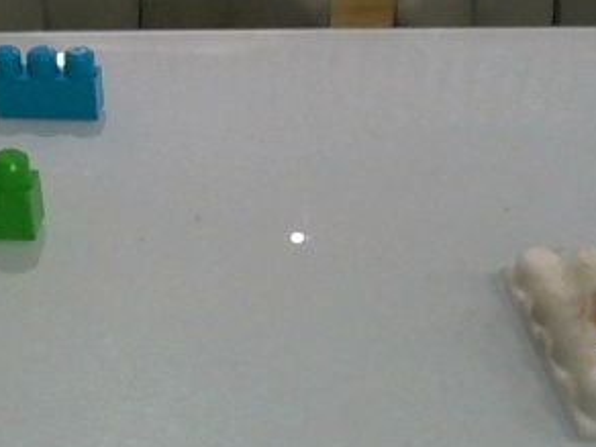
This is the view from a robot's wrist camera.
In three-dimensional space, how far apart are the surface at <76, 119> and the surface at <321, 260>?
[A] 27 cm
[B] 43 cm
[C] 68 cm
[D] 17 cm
[A]
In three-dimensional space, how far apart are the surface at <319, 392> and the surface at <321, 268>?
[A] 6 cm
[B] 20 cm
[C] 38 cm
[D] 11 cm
[D]
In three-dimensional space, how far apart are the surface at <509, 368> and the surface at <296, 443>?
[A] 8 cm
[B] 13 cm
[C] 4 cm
[B]
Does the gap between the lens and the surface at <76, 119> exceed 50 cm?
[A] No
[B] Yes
[B]
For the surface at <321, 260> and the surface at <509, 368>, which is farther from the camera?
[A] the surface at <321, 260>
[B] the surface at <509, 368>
[A]
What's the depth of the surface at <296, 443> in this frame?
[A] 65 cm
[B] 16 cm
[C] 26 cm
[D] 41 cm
[D]
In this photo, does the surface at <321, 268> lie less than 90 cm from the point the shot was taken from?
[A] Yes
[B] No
[A]
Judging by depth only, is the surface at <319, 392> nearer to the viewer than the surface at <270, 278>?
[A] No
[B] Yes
[B]
